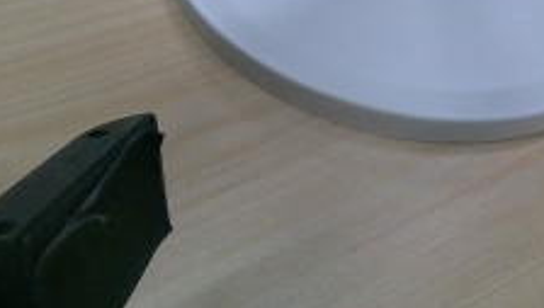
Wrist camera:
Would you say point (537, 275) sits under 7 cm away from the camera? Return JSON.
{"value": false}
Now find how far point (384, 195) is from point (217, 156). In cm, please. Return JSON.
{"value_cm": 4.9}
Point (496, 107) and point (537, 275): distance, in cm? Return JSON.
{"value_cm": 4.9}
